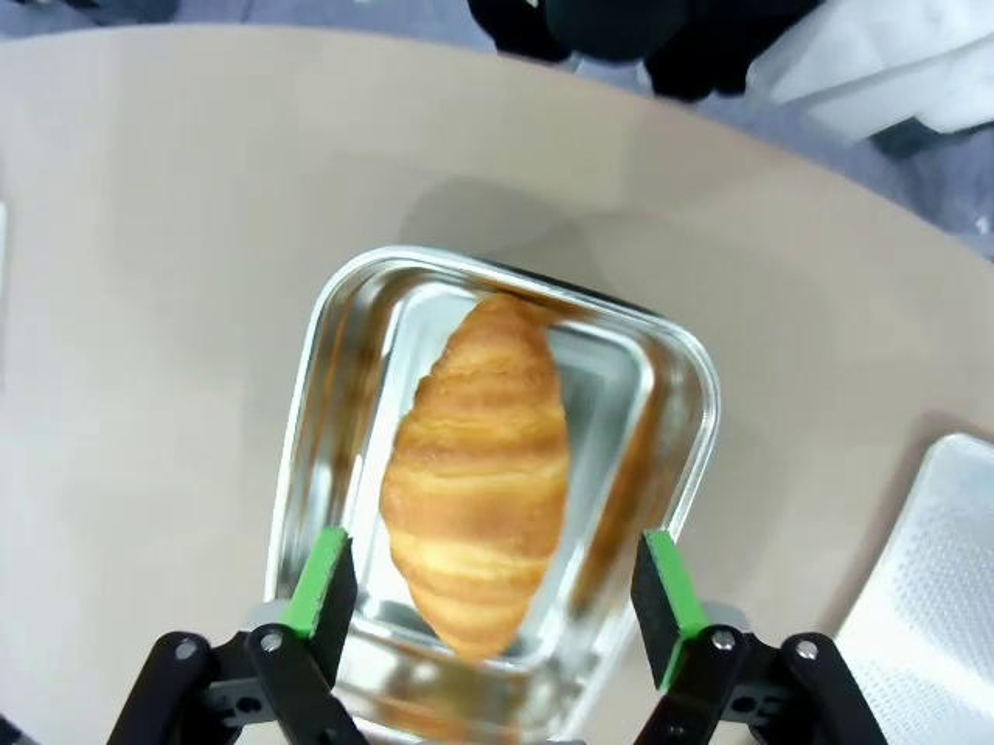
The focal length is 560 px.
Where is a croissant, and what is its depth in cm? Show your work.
Position in the image: (474, 475)
Edge pixels: (393, 449), (565, 501)
Size in pixels = √((565 − 393)² + (501 − 449)²) = 180 px
Real size ≈ 6.3 cm
Distance from the camera = focal length × real size ÷ size in pixels = 560 × 6.3 ÷ 180 = 19.6 cm
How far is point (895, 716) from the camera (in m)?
0.244
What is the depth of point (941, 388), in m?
0.202
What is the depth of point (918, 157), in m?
0.914
